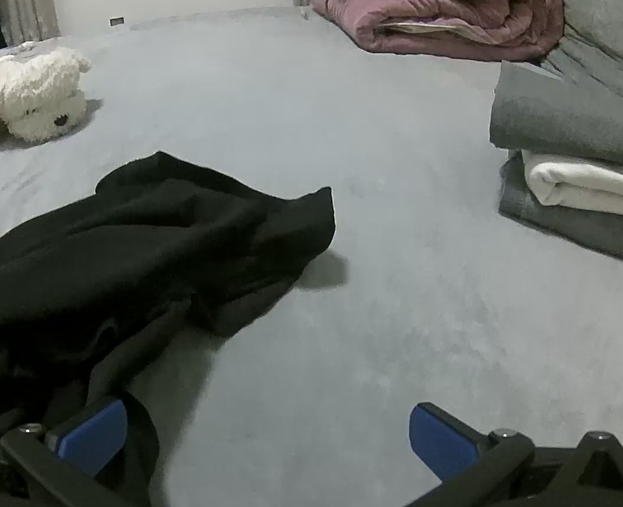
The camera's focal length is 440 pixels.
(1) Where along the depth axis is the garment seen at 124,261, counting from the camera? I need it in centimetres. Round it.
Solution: 21
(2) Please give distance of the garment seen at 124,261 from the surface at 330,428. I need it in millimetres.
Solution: 137
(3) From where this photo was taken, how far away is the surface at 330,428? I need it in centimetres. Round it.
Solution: 21
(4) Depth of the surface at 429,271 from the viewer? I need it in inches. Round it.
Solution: 12
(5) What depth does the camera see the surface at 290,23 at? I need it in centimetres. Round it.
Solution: 103
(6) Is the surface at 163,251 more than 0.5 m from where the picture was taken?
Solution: no
